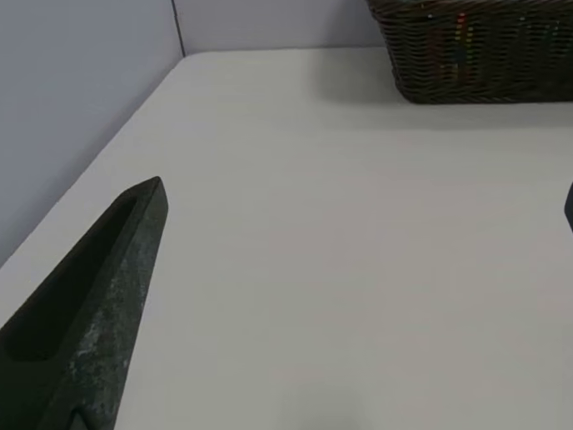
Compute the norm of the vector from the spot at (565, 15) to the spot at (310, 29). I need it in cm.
29.7
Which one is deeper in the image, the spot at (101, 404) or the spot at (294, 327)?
spot at (294, 327)
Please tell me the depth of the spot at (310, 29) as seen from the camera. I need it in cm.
61.7
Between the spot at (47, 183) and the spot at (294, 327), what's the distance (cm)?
24.2
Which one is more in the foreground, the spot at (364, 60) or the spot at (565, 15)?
spot at (565, 15)
